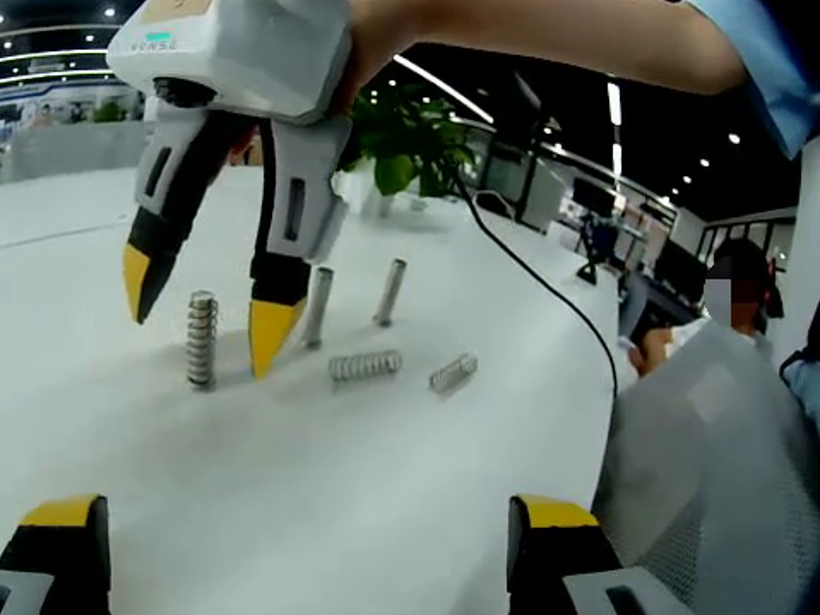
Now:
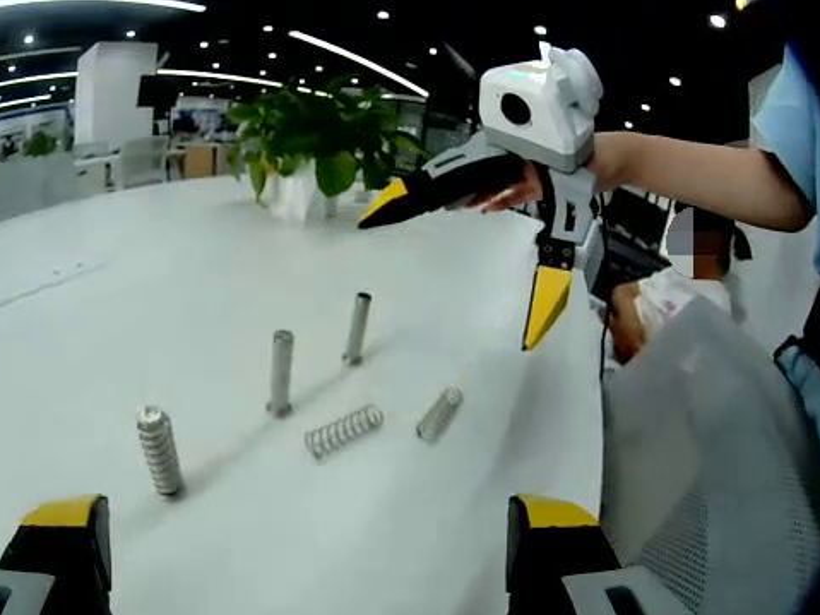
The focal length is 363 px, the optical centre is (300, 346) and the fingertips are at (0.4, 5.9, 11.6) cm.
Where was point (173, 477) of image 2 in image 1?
[208, 366]
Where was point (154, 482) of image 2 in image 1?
[190, 368]
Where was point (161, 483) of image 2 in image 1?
[195, 369]
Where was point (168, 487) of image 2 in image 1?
[201, 374]
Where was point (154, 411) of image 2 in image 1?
[207, 294]
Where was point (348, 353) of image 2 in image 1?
[378, 315]
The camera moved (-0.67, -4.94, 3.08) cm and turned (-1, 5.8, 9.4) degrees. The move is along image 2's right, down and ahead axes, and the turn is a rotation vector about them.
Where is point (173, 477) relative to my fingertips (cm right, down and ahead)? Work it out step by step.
Same point in image 1: (208, 366)
Lens distortion: too large to triangulate
Estimated depth ≈ 16.7 cm
Right of the camera ≈ -6.4 cm
Down from the camera ≈ 6.6 cm
Offset = (right, down, depth) - fingertips = (-6.4, 6.6, 16.7) - (0.4, 5.9, 11.6) = (-6.8, 0.7, 5.1) cm
Is that point where the fingertips would close? no
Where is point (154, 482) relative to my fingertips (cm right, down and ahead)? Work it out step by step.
Same point in image 1: (190, 368)
Lens distortion: too large to triangulate
Estimated depth ≈ 16.7 cm
Right of the camera ≈ -7.5 cm
Down from the camera ≈ 7.0 cm
Offset = (right, down, depth) - fingertips = (-7.5, 7.0, 16.7) - (0.4, 5.9, 11.6) = (-7.9, 1.1, 5.1) cm
Is that point where the fingertips would close? no
